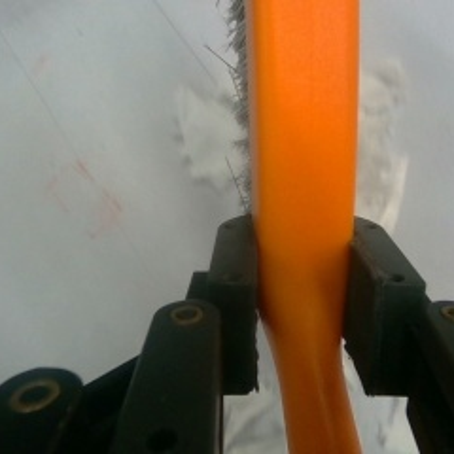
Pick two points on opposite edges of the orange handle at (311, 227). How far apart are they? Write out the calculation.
True span ≈ 2.1 cm
Endpoints: (256, 227), (350, 227)
Span in pixels = 350 - 256 = 94 px
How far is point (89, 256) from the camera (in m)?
0.226
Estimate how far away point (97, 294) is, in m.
0.222
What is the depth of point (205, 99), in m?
0.237
